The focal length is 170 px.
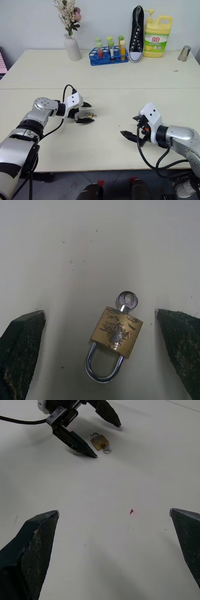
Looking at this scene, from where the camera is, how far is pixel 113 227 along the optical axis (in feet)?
0.45

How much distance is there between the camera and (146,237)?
131mm

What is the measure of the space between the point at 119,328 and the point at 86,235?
0.278ft

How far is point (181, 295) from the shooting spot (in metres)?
0.11

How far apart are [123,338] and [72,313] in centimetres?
3.8

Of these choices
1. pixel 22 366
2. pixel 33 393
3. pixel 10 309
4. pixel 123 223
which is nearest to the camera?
pixel 22 366

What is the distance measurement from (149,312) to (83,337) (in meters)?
0.04

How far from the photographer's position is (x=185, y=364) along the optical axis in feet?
0.25

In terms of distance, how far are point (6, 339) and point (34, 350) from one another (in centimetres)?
2.1

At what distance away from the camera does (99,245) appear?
0.13 meters

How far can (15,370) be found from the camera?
0.202ft

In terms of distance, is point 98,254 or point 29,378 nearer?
point 29,378

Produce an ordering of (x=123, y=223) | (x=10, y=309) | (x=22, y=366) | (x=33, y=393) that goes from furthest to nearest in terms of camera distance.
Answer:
(x=123, y=223)
(x=10, y=309)
(x=33, y=393)
(x=22, y=366)

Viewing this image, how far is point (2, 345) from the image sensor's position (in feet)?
0.20

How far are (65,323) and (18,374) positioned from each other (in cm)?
4.7

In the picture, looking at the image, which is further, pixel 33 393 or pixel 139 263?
pixel 139 263

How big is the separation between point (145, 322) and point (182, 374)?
0.04m

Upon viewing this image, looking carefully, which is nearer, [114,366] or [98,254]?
[114,366]

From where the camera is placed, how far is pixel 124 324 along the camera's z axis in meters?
0.09

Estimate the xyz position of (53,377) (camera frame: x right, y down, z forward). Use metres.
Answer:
(-0.027, 0.046, 0.094)

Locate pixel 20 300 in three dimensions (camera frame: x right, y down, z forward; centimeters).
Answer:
(-5.7, 0.1, 11.5)

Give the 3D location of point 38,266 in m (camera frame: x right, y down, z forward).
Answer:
(-0.049, -0.027, 0.126)

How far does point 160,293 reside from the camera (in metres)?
0.11
